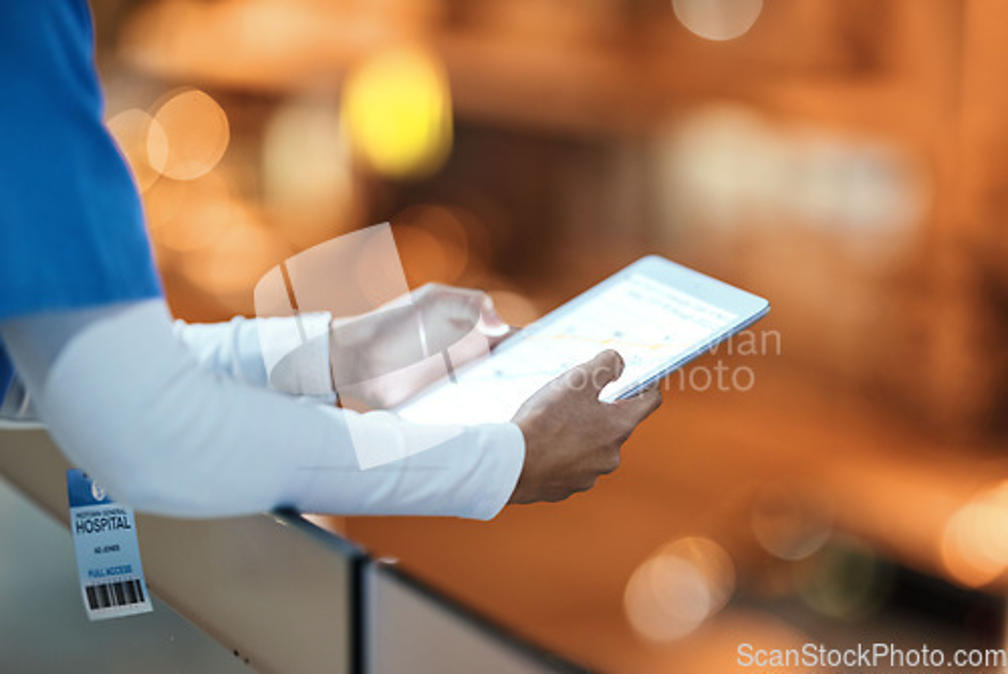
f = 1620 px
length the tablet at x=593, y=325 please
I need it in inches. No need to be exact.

10 in

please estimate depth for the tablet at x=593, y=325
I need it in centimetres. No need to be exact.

109 cm

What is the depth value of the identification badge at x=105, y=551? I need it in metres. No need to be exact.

1.01 m

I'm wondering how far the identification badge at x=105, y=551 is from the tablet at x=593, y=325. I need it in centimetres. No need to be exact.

35 cm

